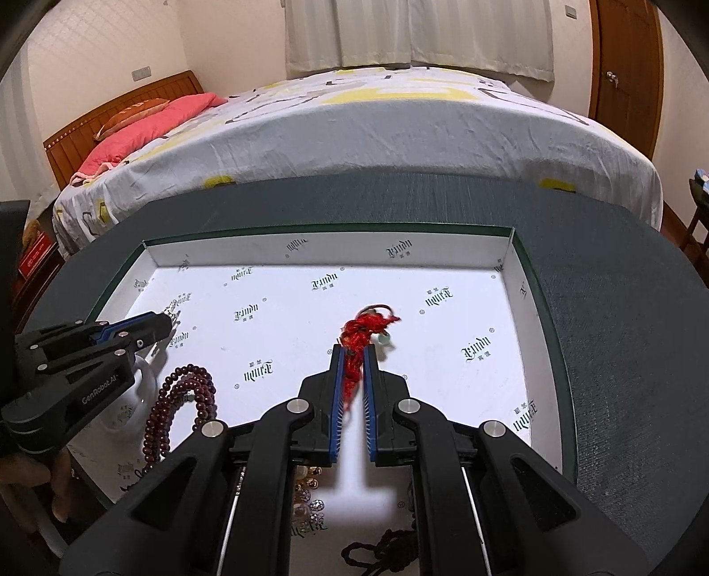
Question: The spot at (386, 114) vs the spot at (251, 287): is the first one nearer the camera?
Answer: No

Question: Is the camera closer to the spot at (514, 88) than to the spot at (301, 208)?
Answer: No

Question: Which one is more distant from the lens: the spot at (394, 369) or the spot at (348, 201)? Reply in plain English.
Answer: The spot at (348, 201) is the more distant one.

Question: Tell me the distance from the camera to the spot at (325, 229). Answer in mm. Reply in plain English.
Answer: Maybe 182 millimetres.

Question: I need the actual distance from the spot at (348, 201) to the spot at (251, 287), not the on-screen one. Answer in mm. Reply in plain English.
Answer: About 160 millimetres, straight-line.

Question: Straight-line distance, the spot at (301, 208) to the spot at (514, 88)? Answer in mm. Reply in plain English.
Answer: About 1758 millimetres, straight-line.

